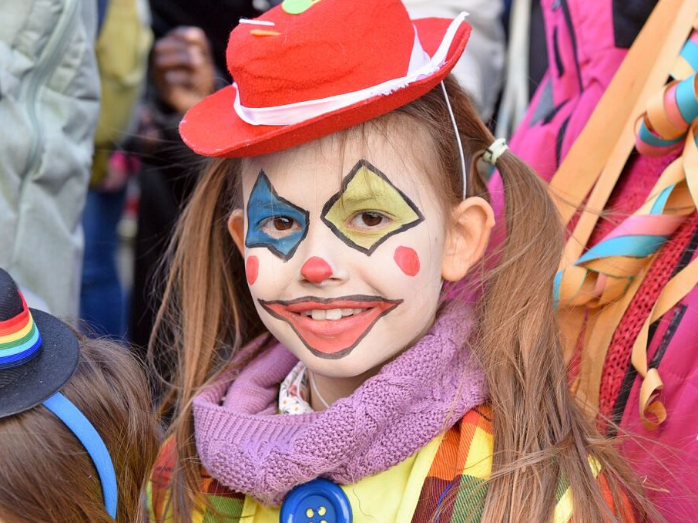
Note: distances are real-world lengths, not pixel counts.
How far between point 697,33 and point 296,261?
884mm

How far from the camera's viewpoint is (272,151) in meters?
1.65

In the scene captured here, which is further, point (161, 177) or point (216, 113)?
point (161, 177)

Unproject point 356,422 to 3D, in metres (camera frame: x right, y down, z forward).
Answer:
(0.01, 0.27, 1.58)

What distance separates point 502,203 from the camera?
1925 millimetres

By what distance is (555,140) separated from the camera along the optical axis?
2063mm

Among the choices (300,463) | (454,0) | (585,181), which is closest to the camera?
(300,463)

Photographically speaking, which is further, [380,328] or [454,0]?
[454,0]

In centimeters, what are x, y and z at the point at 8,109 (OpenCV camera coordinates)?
(-75, -33, 209)

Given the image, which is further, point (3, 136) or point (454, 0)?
point (454, 0)

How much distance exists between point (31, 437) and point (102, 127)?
168cm

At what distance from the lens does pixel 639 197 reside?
184cm

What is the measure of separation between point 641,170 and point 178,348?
3.43 feet

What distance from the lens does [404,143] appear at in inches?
66.3

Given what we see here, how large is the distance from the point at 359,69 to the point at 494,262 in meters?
0.53

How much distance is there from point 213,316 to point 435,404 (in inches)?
24.0

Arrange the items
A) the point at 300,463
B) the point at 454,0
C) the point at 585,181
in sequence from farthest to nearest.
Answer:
the point at 454,0 > the point at 585,181 > the point at 300,463

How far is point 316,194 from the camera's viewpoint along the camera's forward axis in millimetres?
1636

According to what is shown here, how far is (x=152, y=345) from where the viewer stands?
220cm

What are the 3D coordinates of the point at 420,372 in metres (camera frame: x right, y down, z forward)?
(0.12, 0.19, 1.65)

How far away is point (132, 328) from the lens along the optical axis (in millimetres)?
3050

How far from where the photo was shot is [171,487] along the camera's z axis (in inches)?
71.0

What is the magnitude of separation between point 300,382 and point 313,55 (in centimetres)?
67
